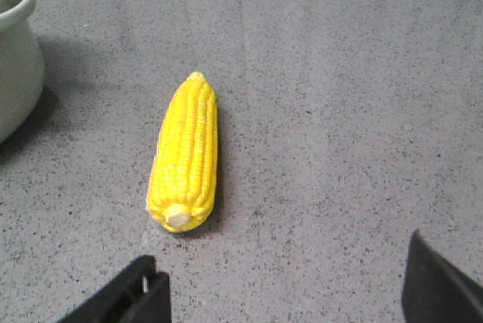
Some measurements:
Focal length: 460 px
the corn - width (m) ... 0.05
the corn depth value (m) ... 0.31
